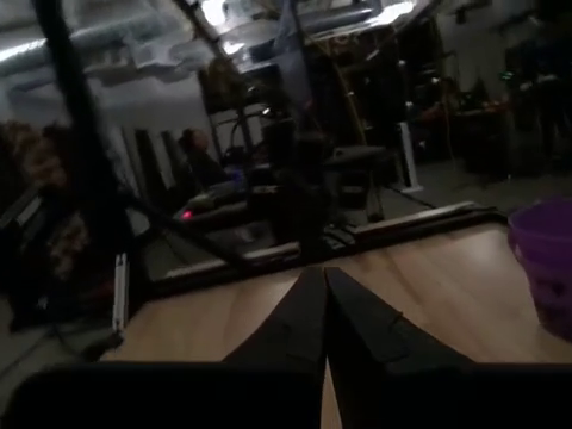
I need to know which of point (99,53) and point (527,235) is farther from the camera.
point (99,53)

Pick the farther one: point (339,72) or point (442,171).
point (442,171)

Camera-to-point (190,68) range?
4.84 m

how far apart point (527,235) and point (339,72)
1.29 m

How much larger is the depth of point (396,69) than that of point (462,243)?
4.34 m

